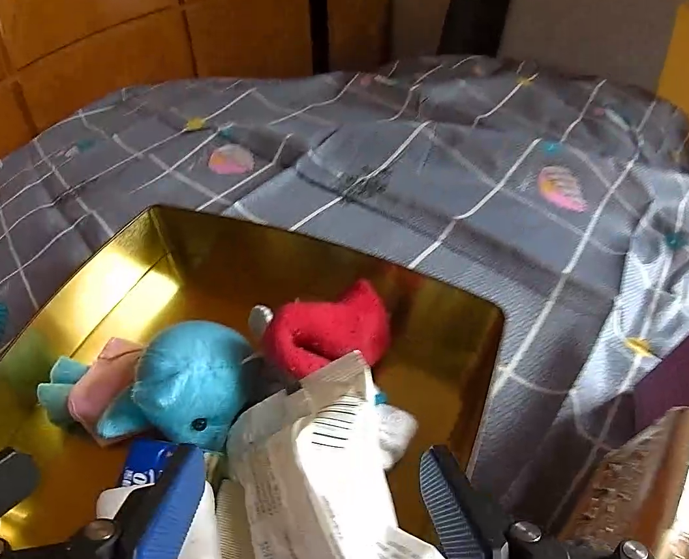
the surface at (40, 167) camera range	20 in.
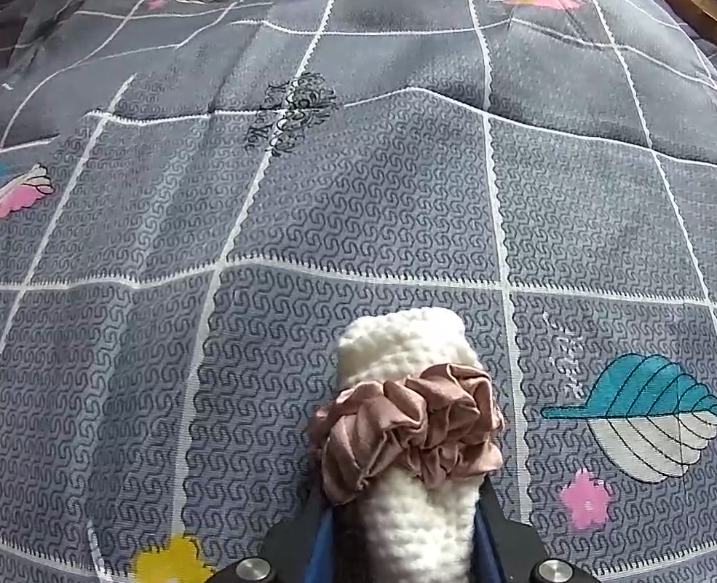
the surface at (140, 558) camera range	4 in.
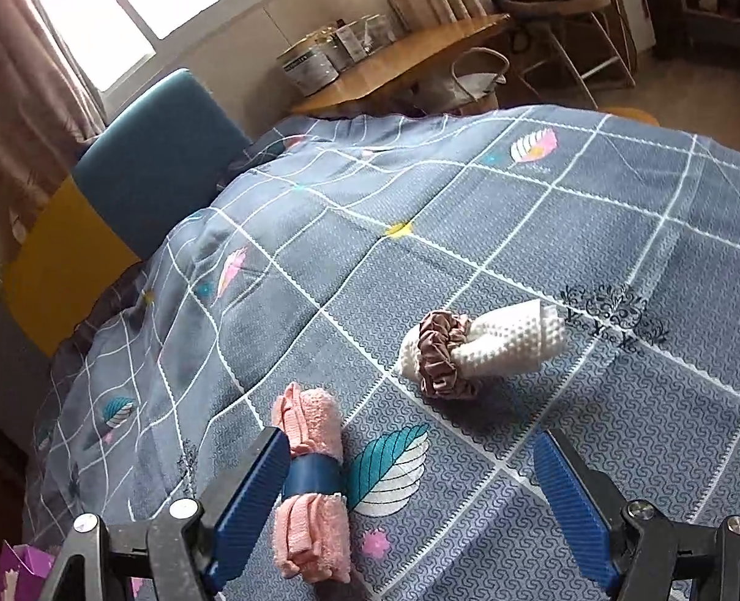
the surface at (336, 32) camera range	39 in.
